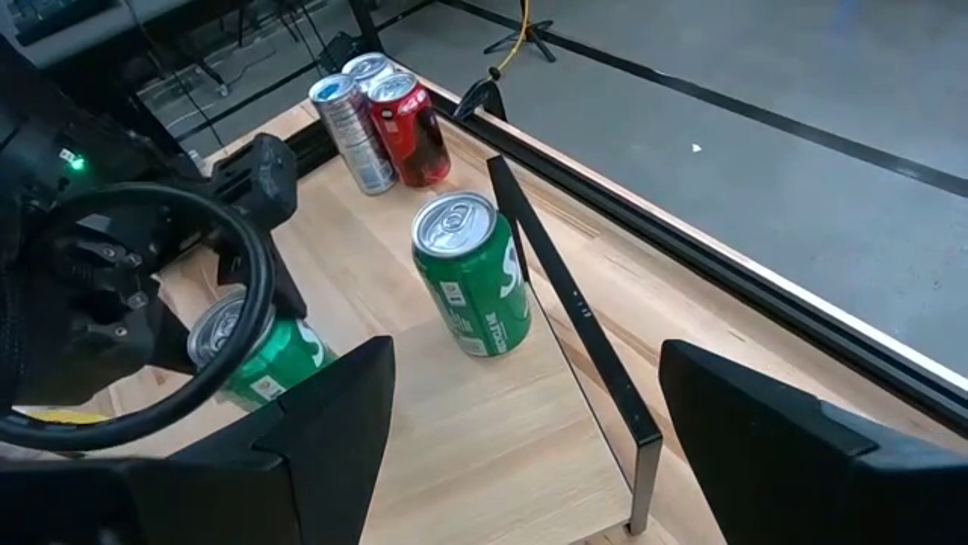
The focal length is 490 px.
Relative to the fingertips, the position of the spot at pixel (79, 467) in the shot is lower.
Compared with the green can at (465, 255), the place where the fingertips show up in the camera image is lower.
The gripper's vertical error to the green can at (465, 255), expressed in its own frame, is 3.7 cm down.
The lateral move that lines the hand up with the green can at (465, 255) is 2.8 cm to the left.
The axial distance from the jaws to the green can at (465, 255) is 18.1 cm.
